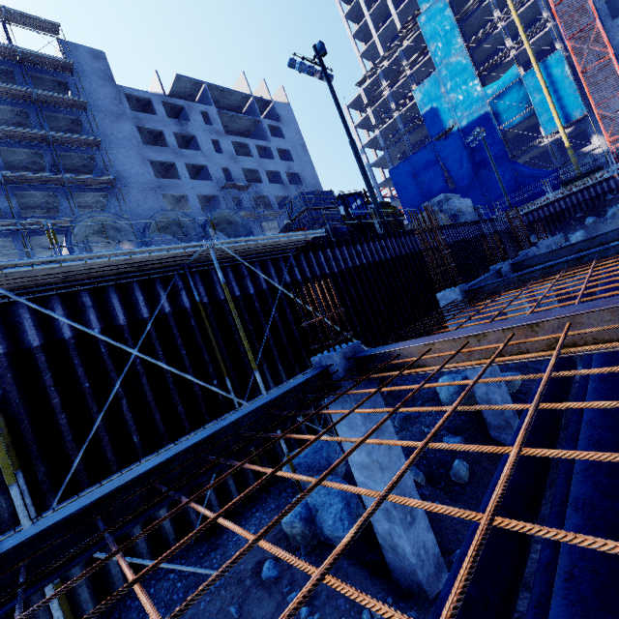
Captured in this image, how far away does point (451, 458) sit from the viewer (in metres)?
7.89

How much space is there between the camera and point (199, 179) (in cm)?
4119

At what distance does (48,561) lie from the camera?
2389 mm

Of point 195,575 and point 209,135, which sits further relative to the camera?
point 209,135

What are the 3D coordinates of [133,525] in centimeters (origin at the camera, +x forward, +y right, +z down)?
(266, -151, 186)

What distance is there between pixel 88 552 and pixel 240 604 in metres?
3.79

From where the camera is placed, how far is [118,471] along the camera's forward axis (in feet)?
20.1

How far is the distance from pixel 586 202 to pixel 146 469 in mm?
44548

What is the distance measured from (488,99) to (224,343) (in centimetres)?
5058

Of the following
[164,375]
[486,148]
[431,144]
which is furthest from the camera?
[431,144]

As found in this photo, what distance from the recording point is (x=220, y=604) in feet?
16.6

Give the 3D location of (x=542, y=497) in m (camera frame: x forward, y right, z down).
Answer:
(4.70, 3.53, 2.86)

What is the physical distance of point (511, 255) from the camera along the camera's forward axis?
28.4 metres

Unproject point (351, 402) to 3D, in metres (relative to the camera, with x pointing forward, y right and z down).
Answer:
(4.60, 0.63, 1.39)

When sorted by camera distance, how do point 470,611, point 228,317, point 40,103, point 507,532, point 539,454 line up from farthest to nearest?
point 40,103, point 228,317, point 507,532, point 470,611, point 539,454

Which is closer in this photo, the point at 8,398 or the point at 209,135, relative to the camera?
the point at 8,398

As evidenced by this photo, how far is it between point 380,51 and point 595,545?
7143cm

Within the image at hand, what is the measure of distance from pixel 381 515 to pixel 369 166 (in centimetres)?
6053

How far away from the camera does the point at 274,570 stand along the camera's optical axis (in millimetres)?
5250

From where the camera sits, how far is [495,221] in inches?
1108

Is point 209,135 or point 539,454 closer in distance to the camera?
point 539,454

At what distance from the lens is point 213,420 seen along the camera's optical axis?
7629 millimetres

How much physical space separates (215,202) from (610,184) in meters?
43.3
